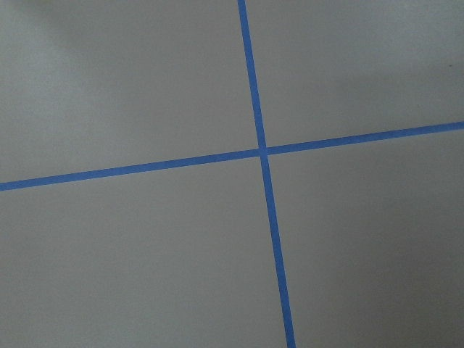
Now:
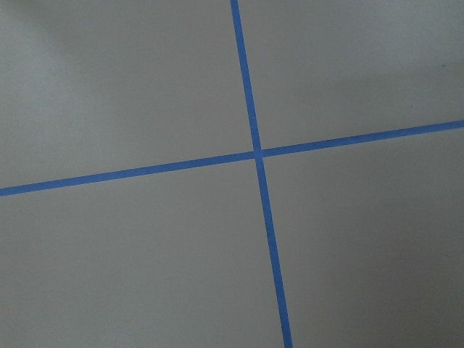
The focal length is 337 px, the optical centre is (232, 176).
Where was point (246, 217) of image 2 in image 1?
[251, 214]
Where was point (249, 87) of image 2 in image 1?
[254, 84]
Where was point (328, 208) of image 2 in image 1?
[332, 207]
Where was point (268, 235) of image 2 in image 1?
[272, 234]
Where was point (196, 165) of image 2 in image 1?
[201, 162]
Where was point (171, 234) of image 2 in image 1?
[175, 231]
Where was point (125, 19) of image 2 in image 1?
[132, 14]
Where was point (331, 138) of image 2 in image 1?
[337, 136]
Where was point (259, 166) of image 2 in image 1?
[264, 164]
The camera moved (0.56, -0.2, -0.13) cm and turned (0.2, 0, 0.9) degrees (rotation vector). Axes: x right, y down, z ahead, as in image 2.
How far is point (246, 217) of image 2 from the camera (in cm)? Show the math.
Same point in image 1: (251, 214)
Lens distortion: small
Corrected for the turn = (251, 214) rotated by (-0.2, 0, -0.9) degrees = (252, 215)
Parallax in x = 252 - 246 = 6 px, too small to triangulate
Estimated depth ≈ 41.8 cm
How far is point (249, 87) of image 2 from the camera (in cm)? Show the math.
Same point in image 1: (254, 84)
Lens distortion: small
Corrected for the turn = (254, 84) rotated by (-0.2, 0, -0.9) degrees = (253, 85)
Parallax in x = 253 - 249 = 4 px, too small to triangulate
Estimated depth ≈ 43.9 cm
